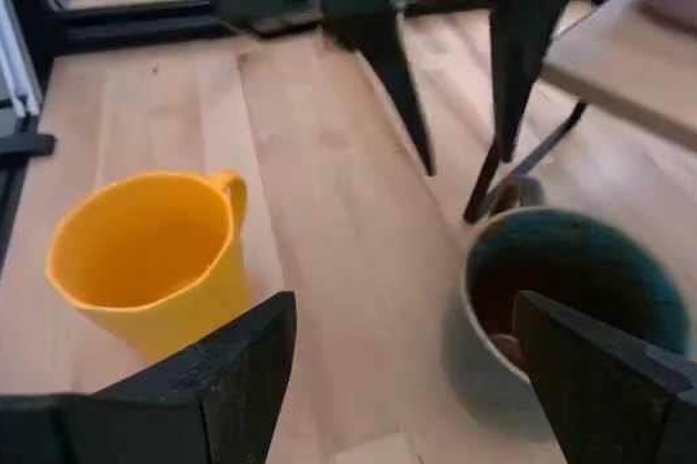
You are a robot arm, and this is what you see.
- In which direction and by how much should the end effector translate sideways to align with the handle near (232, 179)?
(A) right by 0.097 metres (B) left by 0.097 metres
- B
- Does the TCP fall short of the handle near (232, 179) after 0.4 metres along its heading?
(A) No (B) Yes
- A
